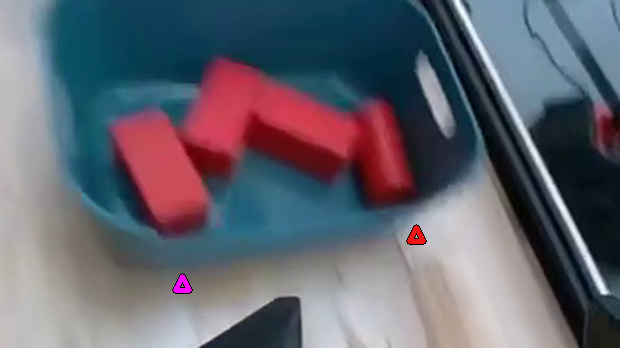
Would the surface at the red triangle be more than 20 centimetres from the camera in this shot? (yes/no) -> yes
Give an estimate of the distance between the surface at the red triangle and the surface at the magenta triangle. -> 14.5 centimetres
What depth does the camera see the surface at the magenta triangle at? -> 31.6 centimetres
